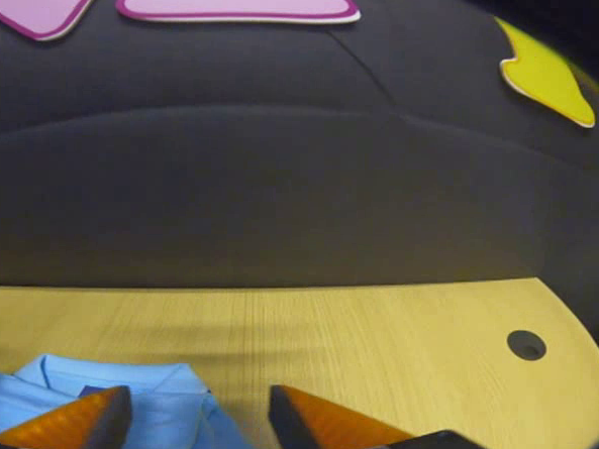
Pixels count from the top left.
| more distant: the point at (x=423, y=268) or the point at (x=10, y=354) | the point at (x=423, y=268) |
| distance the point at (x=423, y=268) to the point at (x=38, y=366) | 0.407 m |
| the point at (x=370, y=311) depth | 0.321 m |
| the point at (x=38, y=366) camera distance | 0.181 m |
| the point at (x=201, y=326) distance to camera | 0.280 m |
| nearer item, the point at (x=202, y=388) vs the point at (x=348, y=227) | the point at (x=202, y=388) |
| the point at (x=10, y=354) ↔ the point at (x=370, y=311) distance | 0.377 m |
